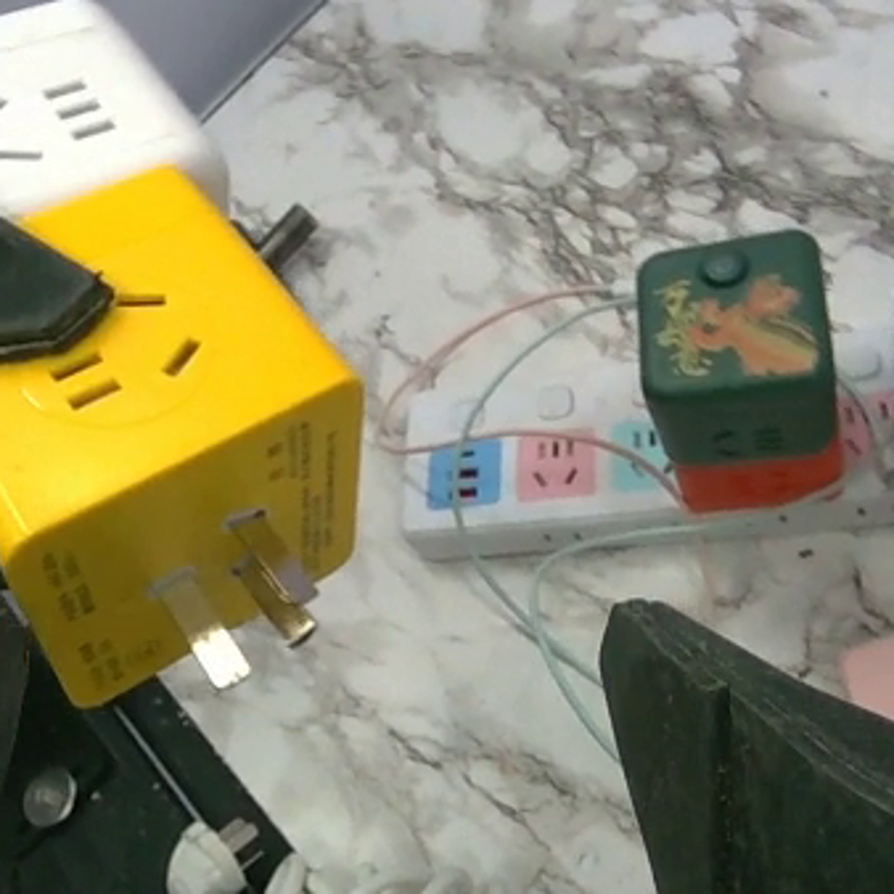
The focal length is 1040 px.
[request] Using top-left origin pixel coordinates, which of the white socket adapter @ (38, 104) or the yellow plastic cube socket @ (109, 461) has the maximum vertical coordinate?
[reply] the yellow plastic cube socket
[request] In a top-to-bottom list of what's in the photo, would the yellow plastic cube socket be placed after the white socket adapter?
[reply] yes
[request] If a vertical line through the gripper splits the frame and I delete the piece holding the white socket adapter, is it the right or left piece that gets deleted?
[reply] left
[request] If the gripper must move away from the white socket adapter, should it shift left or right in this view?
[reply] right
